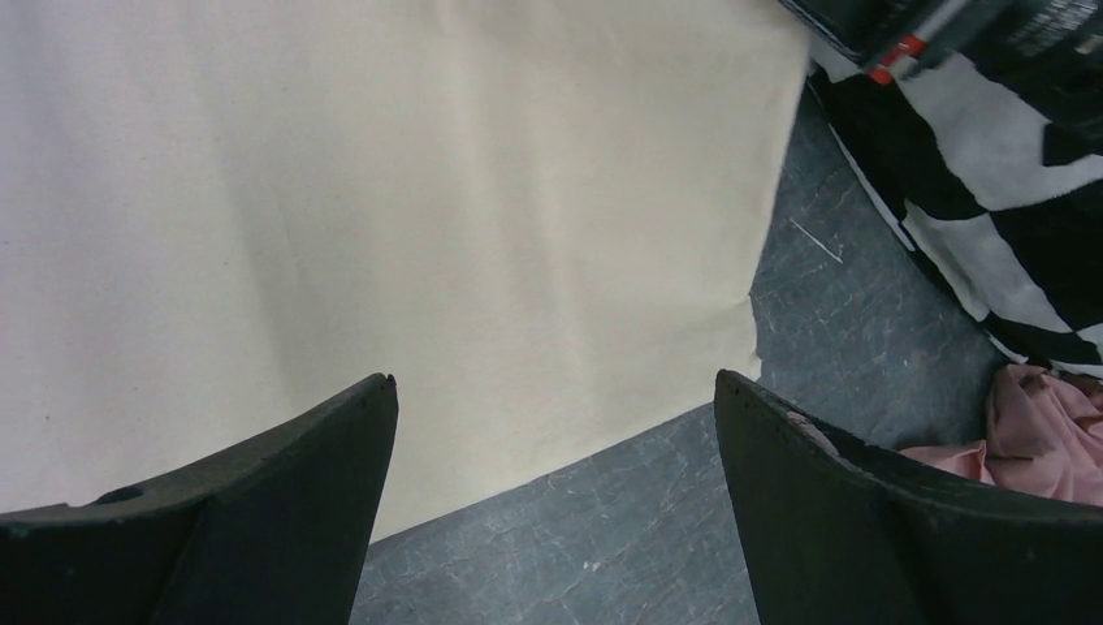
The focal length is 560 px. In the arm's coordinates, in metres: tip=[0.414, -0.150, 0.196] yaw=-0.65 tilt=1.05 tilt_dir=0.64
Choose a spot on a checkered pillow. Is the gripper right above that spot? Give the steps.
Checkered pillow: at (994, 215)
Where the gripper would land: (414, 380)
Gap right in the image ≈ 0.411 m
Gap up in the image ≈ 0.119 m
Image right, in the arm's axes = (cos(yaw), sin(yaw)) = (cos(-0.65), sin(-0.65)) = (0.796, -0.605)
Image up, in the arm's axes = (-sin(yaw), cos(yaw)) = (0.605, 0.796)
Move = gap right × image right + gap up × image up = 0.411 × (0.796, -0.605) + 0.119 × (0.605, 0.796) = (0.399, -0.154) m
Goal = tip + move = (0.414, -0.150) + (0.399, -0.154) = (0.813, -0.304) m
Length of the move = √(0.399² + (-0.154)²) = 0.428 m
Lined up (within 0.02 m)? 0.428 ≥ 0.02, so no
